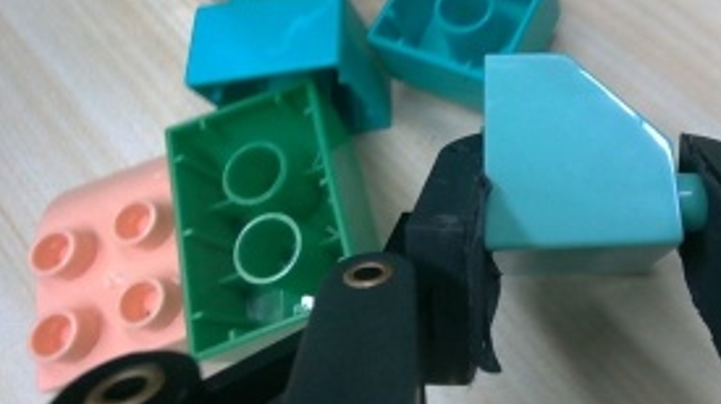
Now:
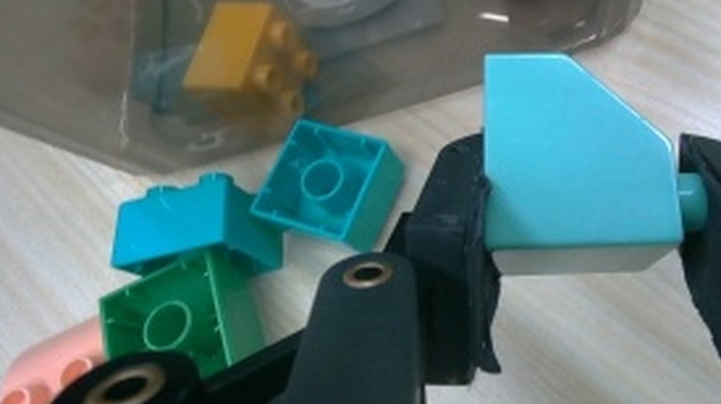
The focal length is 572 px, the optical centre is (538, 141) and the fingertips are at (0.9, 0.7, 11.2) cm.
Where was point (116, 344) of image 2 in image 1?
[188, 192]
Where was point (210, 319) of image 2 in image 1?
[312, 170]
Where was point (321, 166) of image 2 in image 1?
out of view
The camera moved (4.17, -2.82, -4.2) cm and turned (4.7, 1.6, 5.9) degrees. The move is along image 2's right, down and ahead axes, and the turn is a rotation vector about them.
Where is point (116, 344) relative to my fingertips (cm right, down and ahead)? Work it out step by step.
Same point in image 1: (188, 192)
Lens distortion: small
Without the rotation = (188, 192) rotated by (-4.7, -1.6, -5.9) degrees = (171, 279)
Shift in y = 279 - 344 = -65 px
Pixels from centre = 279 - 141 = 138 px
Depth = (focal length * move down - pixels from centre * move ahead) / shift = (572 * (-2.82) - 138 * (-4.2)) / (-65) = (-1613.04 - (-579.6)) / (-65) = -1033.44 / (-65) = 15.9 cm
Right of the camera ~ -11.9 cm
Down from the camera ~ 5.7 cm
From the fingertips = (right, down, depth) - fingertips = (-11.9, 5.7, 15.9) - (0.9, 0.7, 11.2) = (-12.8, 5.0, 4.7) cm
Between the fingers? no
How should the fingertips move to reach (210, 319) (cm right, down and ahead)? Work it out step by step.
Same point in image 1: (312, 170)
Lens distortion: small
Without the rotation = (312, 170) rotated by (-4.7, -1.6, -5.9) degrees = (298, 242)
Shift in x = 298 - 210 = 88 px
Pixels from centre = 298 - 538 = -240 px
Depth = (focal length * move right - pixels from centre * move ahead) / shift = (572 * 4.17 - (-240) * (-4.2)) / 88 = (2385.24 - 1008) / 88 = 1377.24 / 88 = 15.7 cm
Right of the camera = (x - centre x) * depth / focal length = (210 - 538) * 15.7 / 572 = -9.0 cm
Down from the camera = (y - centre y) * depth / focal length = (319 - 141) * 15.7 / 572 = 4.9 cm
From the fingertips = (right, down, depth) - fingertips = (-9.0, 4.9, 15.7) - (0.9, 0.7, 11.2) = (-9.9, 4.2, 4.5) cm
Between the fingers? no
